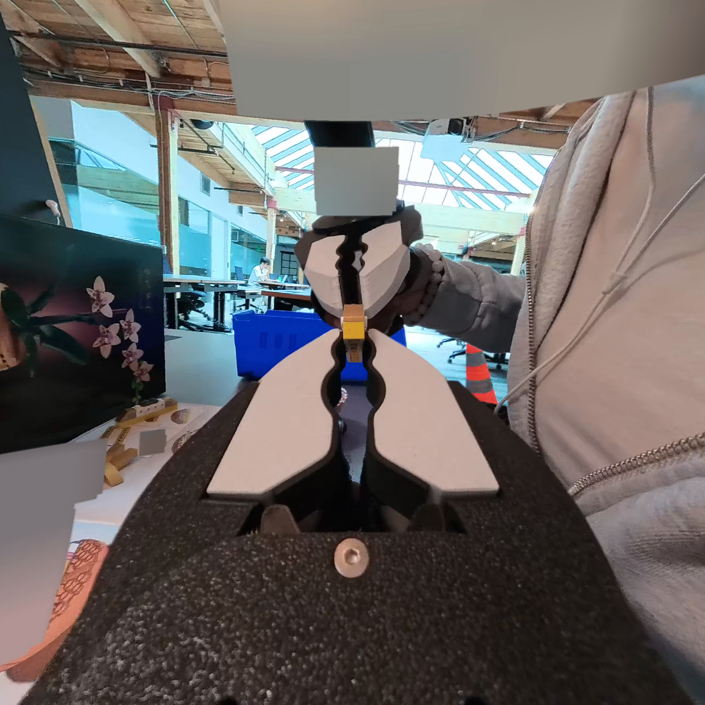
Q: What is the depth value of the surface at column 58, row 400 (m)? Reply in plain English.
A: From the viewpoint of this photo, the surface at column 58, row 400 is 0.258 meters away.
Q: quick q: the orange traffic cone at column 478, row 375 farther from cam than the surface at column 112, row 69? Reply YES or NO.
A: NO.
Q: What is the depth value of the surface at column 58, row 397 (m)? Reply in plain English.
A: The estimated depth of the surface at column 58, row 397 from the camera is 0.258 meters.
